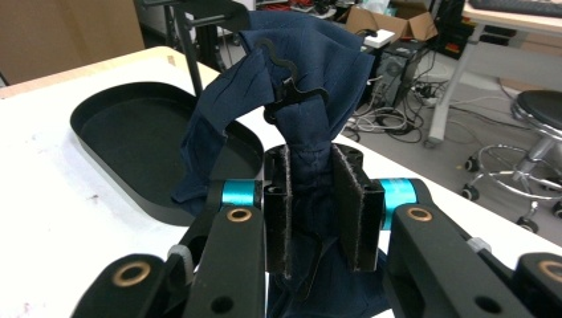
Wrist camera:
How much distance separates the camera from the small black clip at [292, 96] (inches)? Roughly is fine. About 4 inches.
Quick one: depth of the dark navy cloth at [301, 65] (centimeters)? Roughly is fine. About 11 centimeters.
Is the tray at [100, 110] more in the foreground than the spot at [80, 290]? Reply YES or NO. NO.
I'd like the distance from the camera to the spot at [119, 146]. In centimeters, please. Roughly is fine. About 38 centimeters.
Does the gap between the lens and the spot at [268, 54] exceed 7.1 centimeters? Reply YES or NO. YES.
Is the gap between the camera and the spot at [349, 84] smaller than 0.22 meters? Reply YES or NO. YES.
